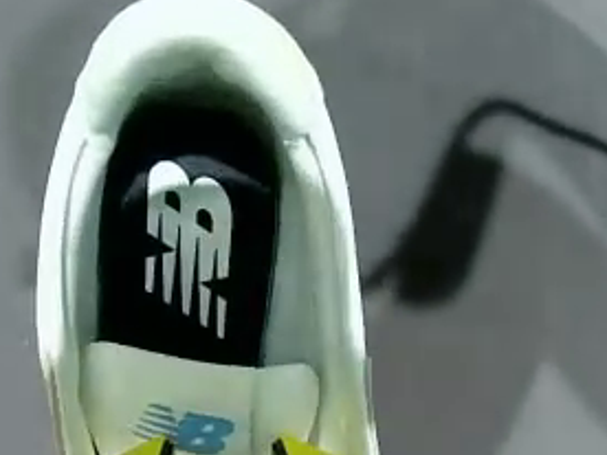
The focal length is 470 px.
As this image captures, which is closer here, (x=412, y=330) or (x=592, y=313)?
(x=412, y=330)

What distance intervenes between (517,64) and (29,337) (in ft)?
0.918

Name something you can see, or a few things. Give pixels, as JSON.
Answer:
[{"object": "black insole", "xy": [190, 249]}]

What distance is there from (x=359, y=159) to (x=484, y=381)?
130 millimetres

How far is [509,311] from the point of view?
223 millimetres

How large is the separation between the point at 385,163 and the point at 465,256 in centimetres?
5.9

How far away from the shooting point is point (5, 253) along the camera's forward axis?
17.4 cm

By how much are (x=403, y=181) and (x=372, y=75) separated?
0.050m

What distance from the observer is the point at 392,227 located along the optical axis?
0.209 metres

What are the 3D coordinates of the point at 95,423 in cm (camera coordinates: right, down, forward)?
(-5.2, 5.0, 10.2)

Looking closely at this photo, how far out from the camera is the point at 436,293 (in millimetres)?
214

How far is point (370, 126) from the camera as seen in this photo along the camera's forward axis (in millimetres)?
207

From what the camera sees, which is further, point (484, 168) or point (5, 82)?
point (484, 168)

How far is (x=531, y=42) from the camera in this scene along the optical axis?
0.748ft

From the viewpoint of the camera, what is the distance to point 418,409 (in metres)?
0.213

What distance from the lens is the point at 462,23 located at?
219 mm

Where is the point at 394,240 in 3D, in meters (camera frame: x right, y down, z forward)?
(0.042, 0.005, 0.210)

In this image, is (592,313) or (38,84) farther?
(592,313)
